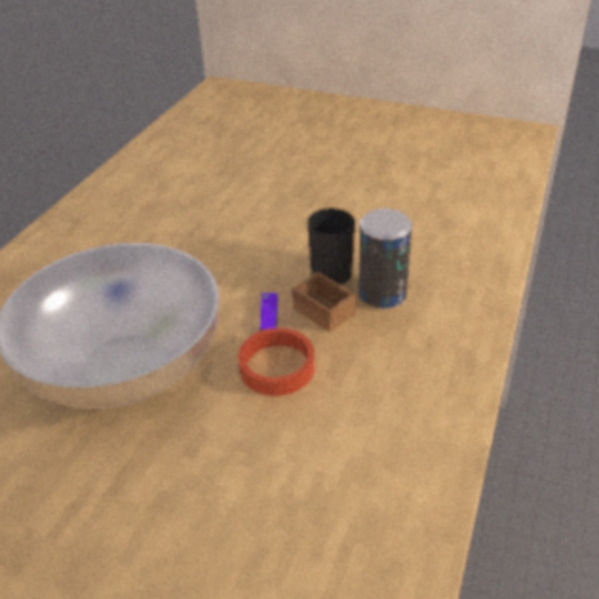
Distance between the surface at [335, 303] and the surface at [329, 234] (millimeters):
94 millimetres
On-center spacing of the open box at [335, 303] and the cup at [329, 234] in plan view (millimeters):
81 millimetres
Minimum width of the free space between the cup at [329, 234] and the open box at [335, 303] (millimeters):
12 millimetres
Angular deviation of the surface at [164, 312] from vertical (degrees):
57 deg
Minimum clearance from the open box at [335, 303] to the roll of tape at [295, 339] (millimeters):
43 millimetres
